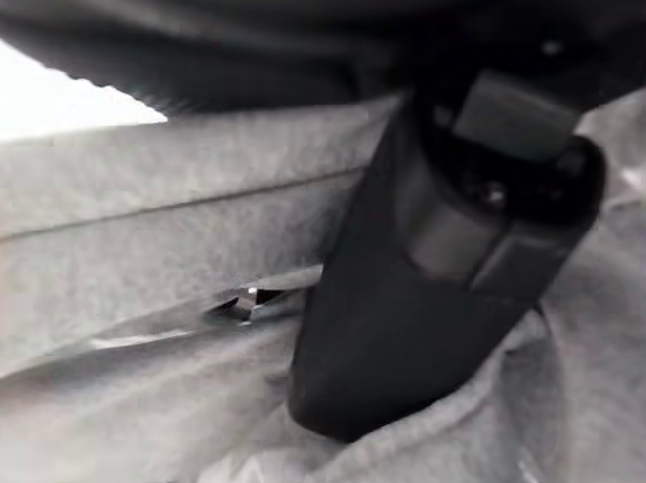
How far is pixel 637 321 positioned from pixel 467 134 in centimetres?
5.8

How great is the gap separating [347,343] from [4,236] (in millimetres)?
76

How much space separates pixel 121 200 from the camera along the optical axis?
0.240 ft

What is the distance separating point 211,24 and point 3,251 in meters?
0.069

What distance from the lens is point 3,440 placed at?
0.101 m

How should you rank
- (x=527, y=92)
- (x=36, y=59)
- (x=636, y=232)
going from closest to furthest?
(x=527, y=92)
(x=36, y=59)
(x=636, y=232)

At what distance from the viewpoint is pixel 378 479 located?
6.1cm

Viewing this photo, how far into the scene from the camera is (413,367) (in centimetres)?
6.5

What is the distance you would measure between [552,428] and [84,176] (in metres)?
0.098

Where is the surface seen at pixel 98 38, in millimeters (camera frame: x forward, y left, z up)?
(62, 34, 31)

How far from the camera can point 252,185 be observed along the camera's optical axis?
72 millimetres

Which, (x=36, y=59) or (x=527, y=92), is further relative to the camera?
(x=36, y=59)

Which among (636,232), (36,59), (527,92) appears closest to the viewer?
(527,92)

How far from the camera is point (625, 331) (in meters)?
0.077

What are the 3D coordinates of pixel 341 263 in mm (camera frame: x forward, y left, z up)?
(68, -3, -4)

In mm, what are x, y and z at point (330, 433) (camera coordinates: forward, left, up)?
(80, -2, -40)

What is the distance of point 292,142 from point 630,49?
0.176 ft

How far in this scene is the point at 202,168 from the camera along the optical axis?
6.9 cm

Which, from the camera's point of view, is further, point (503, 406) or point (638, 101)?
point (638, 101)

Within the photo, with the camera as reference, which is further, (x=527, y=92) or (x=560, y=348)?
(x=560, y=348)

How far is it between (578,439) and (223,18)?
86mm

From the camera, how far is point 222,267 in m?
0.077

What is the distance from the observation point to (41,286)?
87mm
